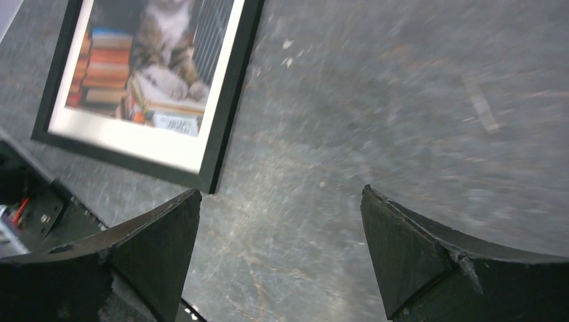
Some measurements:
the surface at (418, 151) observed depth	317 millimeters
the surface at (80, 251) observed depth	70 millimeters
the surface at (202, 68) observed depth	402 millimeters
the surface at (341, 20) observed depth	356 millimeters
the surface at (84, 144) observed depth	446 millimeters
